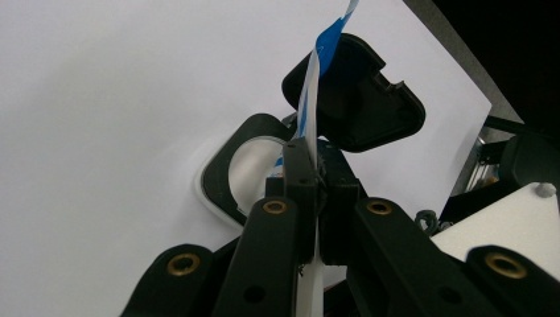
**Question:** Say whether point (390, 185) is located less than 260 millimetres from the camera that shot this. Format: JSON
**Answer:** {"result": false}

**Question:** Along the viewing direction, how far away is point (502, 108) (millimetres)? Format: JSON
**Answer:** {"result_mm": 1380}

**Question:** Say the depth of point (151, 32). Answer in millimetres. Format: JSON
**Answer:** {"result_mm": 259}

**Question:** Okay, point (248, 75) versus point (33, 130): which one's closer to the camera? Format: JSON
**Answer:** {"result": "point (33, 130)"}

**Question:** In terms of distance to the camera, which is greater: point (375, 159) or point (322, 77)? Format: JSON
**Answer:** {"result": "point (375, 159)"}

